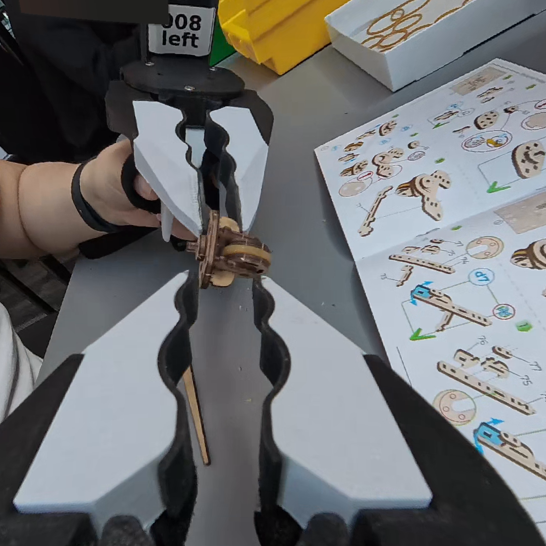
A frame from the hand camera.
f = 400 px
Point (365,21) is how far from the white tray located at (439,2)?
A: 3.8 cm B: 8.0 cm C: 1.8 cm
B
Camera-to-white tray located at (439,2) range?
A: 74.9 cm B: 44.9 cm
B
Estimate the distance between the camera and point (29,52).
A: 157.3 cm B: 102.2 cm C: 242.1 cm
B
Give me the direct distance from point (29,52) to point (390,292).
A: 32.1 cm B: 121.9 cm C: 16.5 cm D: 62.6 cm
B
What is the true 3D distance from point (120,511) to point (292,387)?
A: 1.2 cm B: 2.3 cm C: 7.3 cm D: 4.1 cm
D
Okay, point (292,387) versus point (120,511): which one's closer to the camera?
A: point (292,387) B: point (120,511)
B
